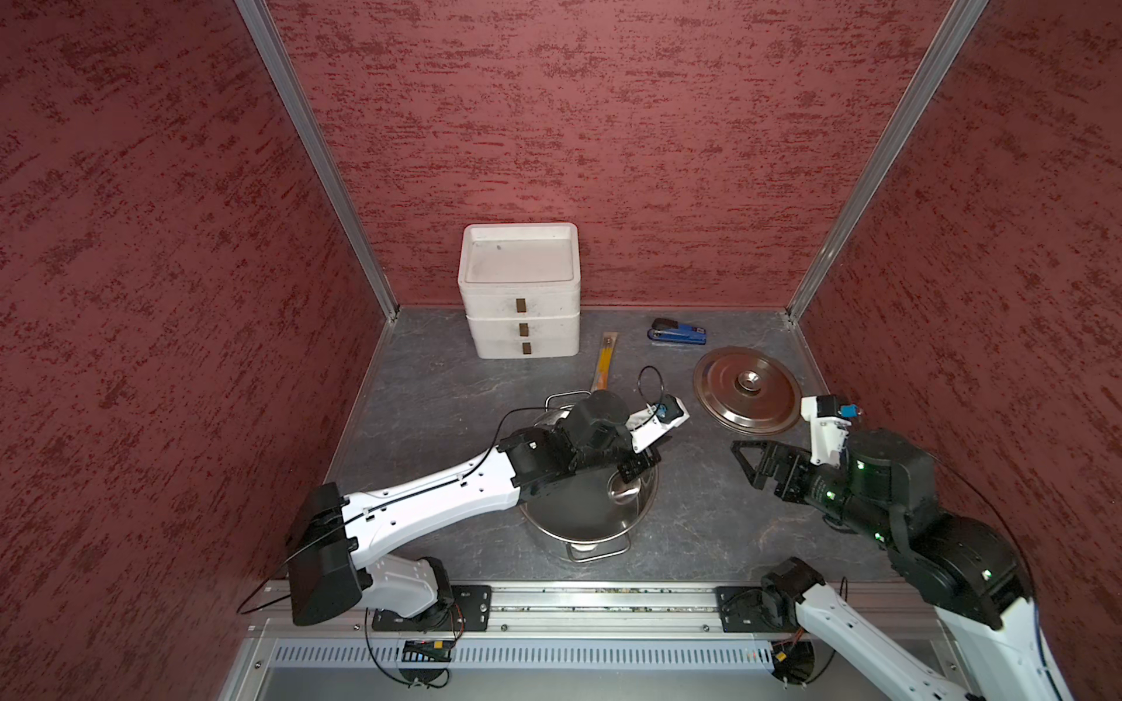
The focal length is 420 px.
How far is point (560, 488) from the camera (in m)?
0.53
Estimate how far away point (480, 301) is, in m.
0.96
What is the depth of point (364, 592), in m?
0.45
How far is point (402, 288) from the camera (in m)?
1.21
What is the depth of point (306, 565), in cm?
43.7
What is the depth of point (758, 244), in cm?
110.1
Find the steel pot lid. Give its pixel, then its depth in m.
(748, 391), 1.038 m
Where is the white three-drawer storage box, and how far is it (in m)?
(519, 284), 0.931 m
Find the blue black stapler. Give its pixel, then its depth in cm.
(670, 331), 114.9 cm
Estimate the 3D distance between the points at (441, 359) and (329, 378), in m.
0.26
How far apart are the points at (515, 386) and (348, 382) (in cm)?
41.3
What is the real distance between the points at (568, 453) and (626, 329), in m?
0.70
